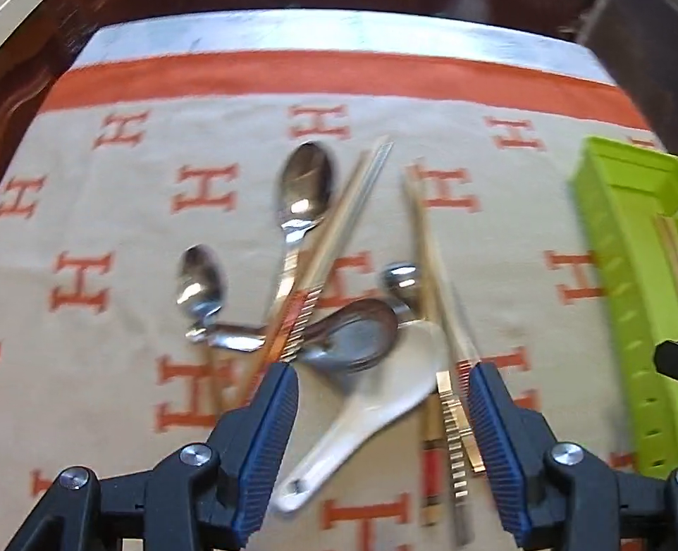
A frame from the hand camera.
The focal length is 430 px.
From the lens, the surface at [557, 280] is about 0.277 m away.
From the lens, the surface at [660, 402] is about 0.196 m away.
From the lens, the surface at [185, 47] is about 0.399 m away.
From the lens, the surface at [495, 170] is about 0.326 m away.
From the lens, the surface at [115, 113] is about 0.338 m away.
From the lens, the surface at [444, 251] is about 0.284 m away.
